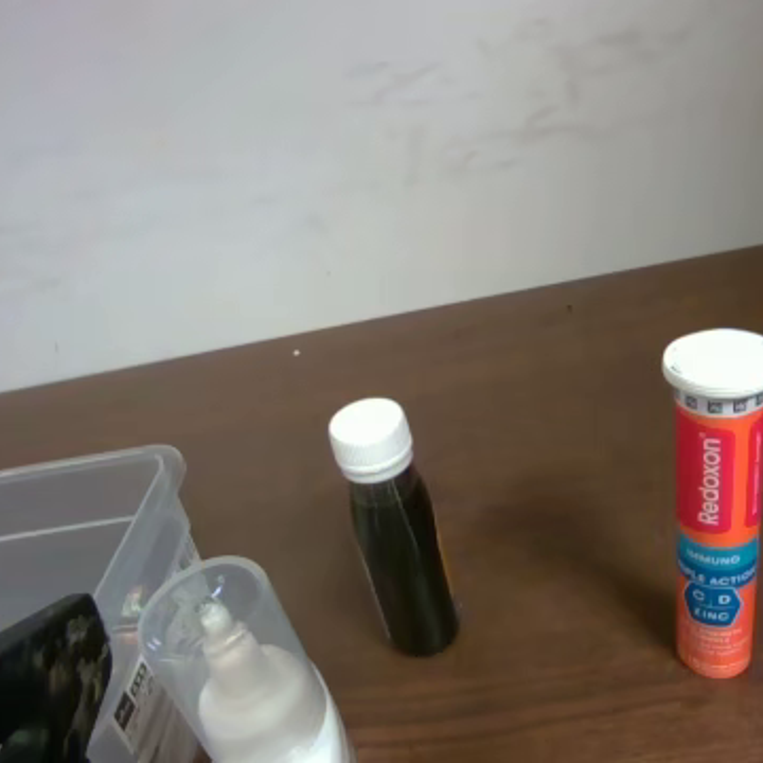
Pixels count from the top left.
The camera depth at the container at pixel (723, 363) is 8.0 inches.
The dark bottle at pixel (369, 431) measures 1.2 inches across.
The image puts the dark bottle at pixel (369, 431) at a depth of 10.1 inches.
